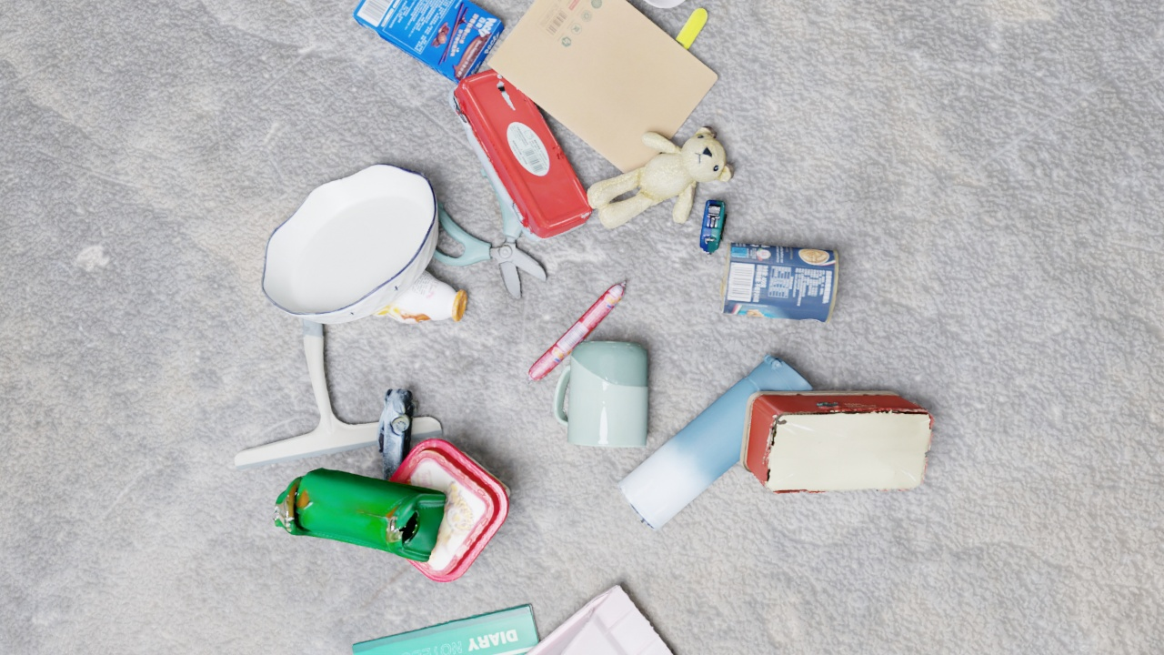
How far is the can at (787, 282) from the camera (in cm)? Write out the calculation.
Opposite edges: (723, 277), (837, 286)
True size: about 11.7 cm
Size in pixels = sqrt((837 - 723)^2 + (286 - 277)^2) = 114 px
Focal length: about 830 px
Depth = focal length * true size / size in pixels = 830 * 11.7 / 114 = 85.2 cm
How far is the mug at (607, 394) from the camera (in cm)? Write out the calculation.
Opposite edges: (601, 340), (601, 447)
True size: about 11.2 cm
Size in pixels = 447 - 340 = 107 px
Depth = focal length * true size / size in pixels = 830 * 11.2 / 107 = 86.9 cm
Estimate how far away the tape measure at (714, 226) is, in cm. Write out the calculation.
Opposite edges: (717, 199), (708, 253)
True size: about 5.7 cm
Size in pixels = sqrt((717 - 708)^2 + (253 - 199)^2) = 55 px
Depth = focal length * true size / size in pixels = 830 * 5.7 / 55 = 86.0 cm
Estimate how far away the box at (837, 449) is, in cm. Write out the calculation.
Opposite edges: (742, 441), (930, 441)
True size: about 18.2 cm
Size in pixels = 930 - 742 = 188 px
Depth = focal length * true size / size in pixels = 830 * 18.2 / 188 = 80.4 cm
